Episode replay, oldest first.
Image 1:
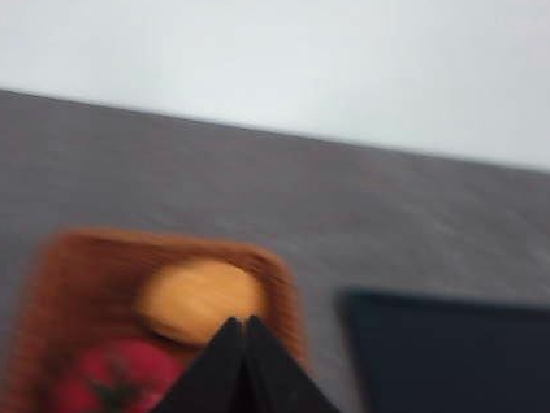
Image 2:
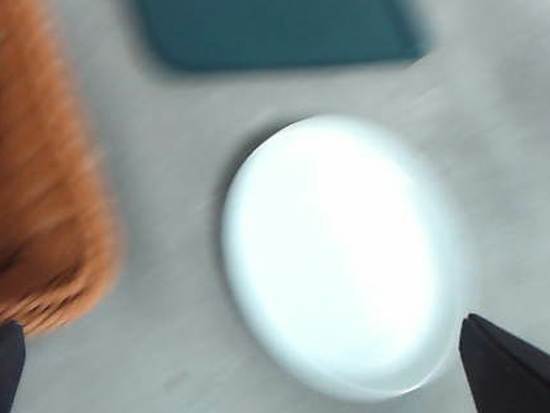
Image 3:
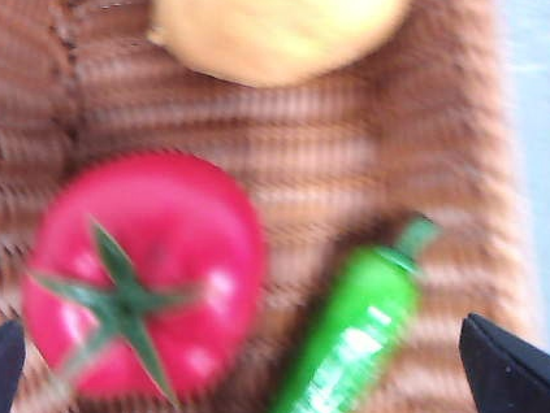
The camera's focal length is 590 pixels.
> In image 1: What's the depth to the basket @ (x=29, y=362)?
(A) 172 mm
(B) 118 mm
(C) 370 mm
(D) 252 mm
(C)
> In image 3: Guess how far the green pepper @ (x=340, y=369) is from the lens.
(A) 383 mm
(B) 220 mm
(B)
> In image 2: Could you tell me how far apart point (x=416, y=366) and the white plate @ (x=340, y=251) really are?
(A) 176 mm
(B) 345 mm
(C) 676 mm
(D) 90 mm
(D)
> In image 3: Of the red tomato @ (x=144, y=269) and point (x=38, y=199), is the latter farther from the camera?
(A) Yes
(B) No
(A)
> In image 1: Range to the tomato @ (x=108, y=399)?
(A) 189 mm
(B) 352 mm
(B)
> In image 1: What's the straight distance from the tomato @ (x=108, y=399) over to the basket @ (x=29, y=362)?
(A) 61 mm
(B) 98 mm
(A)
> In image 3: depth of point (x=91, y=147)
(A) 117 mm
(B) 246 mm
(B)
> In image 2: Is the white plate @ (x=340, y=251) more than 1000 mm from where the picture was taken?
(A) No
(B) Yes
(A)
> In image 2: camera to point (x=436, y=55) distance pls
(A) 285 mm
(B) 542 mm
(B)
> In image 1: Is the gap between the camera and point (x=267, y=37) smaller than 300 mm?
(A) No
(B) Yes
(A)
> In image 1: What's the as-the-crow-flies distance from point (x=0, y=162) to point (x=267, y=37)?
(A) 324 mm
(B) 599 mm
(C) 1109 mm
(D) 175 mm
(A)
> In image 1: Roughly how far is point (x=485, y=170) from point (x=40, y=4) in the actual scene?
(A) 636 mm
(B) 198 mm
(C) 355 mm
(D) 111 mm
(A)
